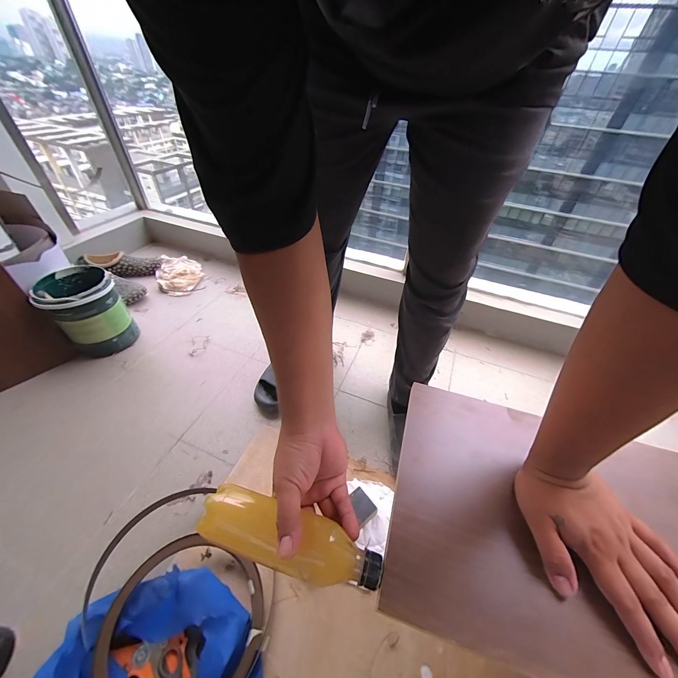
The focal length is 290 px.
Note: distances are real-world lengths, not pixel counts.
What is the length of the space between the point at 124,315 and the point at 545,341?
53.35 inches

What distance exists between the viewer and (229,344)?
0.920 metres

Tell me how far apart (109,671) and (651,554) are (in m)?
0.660

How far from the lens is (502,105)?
0.371 metres

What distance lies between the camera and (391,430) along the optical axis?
71.3 centimetres

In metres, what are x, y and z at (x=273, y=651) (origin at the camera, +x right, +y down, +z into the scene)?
(-0.105, 0.498, 0.459)

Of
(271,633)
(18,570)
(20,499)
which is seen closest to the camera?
(271,633)

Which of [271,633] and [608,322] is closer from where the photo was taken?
[608,322]

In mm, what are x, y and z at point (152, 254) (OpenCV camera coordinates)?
(-755, -340, 1166)

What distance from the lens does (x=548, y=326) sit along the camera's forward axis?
959 mm

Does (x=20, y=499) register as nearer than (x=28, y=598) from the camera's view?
No

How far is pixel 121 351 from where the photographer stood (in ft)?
2.861

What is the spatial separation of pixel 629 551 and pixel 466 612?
166 millimetres

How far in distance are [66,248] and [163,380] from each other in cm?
62.1

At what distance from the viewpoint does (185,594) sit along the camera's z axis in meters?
0.453

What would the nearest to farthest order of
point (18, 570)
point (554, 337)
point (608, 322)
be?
1. point (608, 322)
2. point (18, 570)
3. point (554, 337)

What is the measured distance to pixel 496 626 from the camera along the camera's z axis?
10.00 inches

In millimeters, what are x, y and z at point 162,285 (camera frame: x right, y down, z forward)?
(-646, -196, 1052)

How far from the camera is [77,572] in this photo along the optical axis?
528 mm

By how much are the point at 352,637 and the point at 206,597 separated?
24.7cm

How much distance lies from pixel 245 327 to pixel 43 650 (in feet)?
2.427

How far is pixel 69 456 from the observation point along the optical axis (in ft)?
2.182
